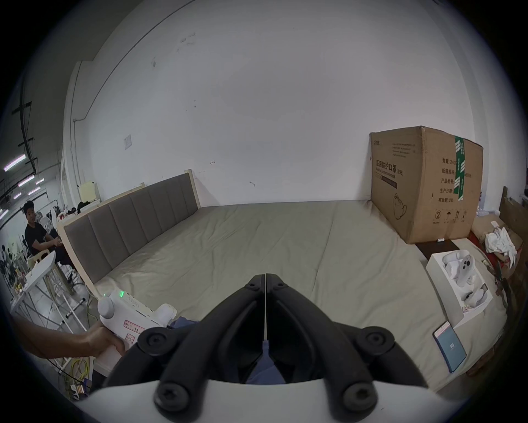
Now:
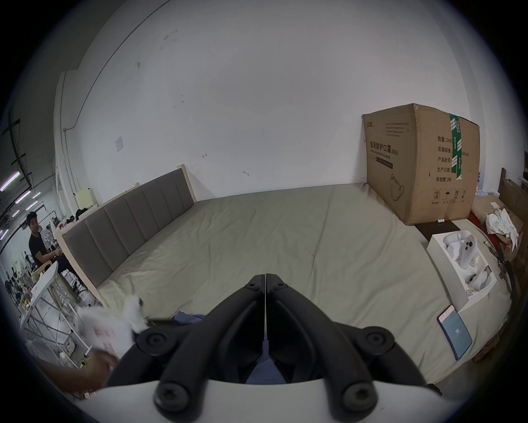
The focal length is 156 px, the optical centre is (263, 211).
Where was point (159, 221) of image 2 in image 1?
[162, 223]
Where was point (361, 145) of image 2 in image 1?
[367, 163]
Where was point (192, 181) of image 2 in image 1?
[198, 186]
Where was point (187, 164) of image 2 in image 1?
[194, 169]
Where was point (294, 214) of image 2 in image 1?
[299, 227]
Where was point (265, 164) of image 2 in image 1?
[272, 175]
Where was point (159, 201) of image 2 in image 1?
[164, 203]
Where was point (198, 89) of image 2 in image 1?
[211, 96]
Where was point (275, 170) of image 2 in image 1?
[281, 182]
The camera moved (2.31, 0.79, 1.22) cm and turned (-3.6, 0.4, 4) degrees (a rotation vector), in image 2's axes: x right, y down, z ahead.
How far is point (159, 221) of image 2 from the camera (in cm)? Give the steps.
Match in image 1: (162, 223)
Lens distortion: too large to triangulate
Estimated depth ≈ 99.4 cm
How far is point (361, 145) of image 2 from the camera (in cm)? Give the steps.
Match in image 1: (367, 163)
Lens distortion: too large to triangulate
Estimated depth ≈ 90.3 cm
